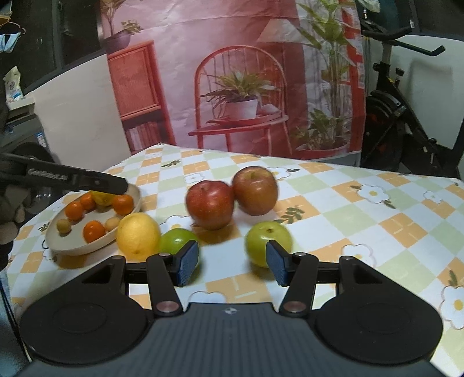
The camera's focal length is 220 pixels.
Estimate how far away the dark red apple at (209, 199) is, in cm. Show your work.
Physical size ~ 5.8 cm
Opposite edges: (208, 229), (210, 181)
Size in the image = sqrt((210 - 208)**2 + (229 - 181)**2) = 48 px
Distance from the camera = focal length * physical size / size in the image = 220 * 5.8 / 48 = 26.6 cm
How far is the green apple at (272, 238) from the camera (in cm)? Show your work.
Physical size ~ 4.4 cm
Opposite edges: (248, 254), (287, 229)
Size in the image = sqrt((287 - 248)**2 + (254 - 229)**2) = 46 px
Distance from the camera = focal length * physical size / size in the image = 220 * 4.4 / 46 = 21.0 cm
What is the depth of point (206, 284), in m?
0.200
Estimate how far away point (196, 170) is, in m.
0.446
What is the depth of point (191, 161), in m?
0.497
